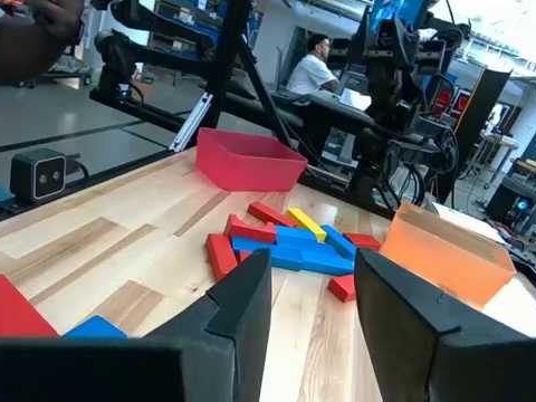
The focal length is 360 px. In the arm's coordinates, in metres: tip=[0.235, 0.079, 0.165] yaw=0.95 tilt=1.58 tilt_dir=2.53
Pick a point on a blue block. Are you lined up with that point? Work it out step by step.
Blue block: pixel (96, 328)
Going straight down, the gripper lands: below the picture
Offset right in the picture ≈ -0.094 m
Offset up in the picture ≈ 0.105 m
Picture right, in the arm's axes = (cos(yaw), sin(yaw)) = (cos(0.95), sin(0.95)) = (0.582, 0.813)
Picture up, in the arm's axes = (-sin(yaw), cos(yaw)) = (-0.813, 0.582)
Move = offset right × picture right + offset up × picture up = -0.094 × (0.582, 0.813) + 0.105 × (-0.813, 0.582) = (-0.140, -0.015) m
New position = tip + move = (0.235, 0.079) + (-0.140, -0.015) = (0.095, 0.064) m
Distance to move = √((-0.140)² + (-0.015)²) = 0.141 m
Lined up (within 0.02 m)? 0.141 ≥ 0.02, so no
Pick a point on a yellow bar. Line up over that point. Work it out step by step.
Yellow bar: pixel (305, 222)
Going straight down, the gripper lands: below the picture
Offset right in the picture ≈ 0.079 m
Offset up in the picture ≈ 0.416 m
Picture right, in the arm's axes = (cos(yaw), sin(yaw)) = (cos(0.95), sin(0.95)) = (0.582, 0.813)
Picture up, in the arm's axes = (-sin(yaw), cos(yaw)) = (-0.813, 0.582)
Move = offset right × picture right + offset up × picture up = 0.079 × (0.582, 0.813) + 0.416 × (-0.813, 0.582) = (-0.292, 0.306) m
New position = tip + move = (0.235, 0.079) + (-0.292, 0.306) = (-0.057, 0.385) m
Distance to move = √((-0.292)² + 0.306²) = 0.423 m
Lined up before moving (within 0.02 m)? 0.423 ≥ 0.02, so no
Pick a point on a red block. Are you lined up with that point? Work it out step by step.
Red block: pixel (260, 211)
Going straight down, the gripper lands: below the picture
Offset right in the picture ≈ 0.008 m
Offset up in the picture ≈ 0.405 m
Picture right, in the arm's axes = (cos(yaw), sin(yaw)) = (cos(0.95), sin(0.95)) = (0.582, 0.813)
Picture up, in the arm's axes = (-sin(yaw), cos(yaw)) = (-0.813, 0.582)
Move = offset right × picture right + offset up × picture up = 0.008 × (0.582, 0.813) + 0.405 × (-0.813, 0.582) = (-0.325, 0.242) m
New position = tip + move = (0.235, 0.079) + (-0.325, 0.242) = (-0.090, 0.321) m
Distance to move = √((-0.325)² + 0.242²) = 0.405 m
Lined up (within 0.02 m)? 0.405 ≥ 0.02, so no
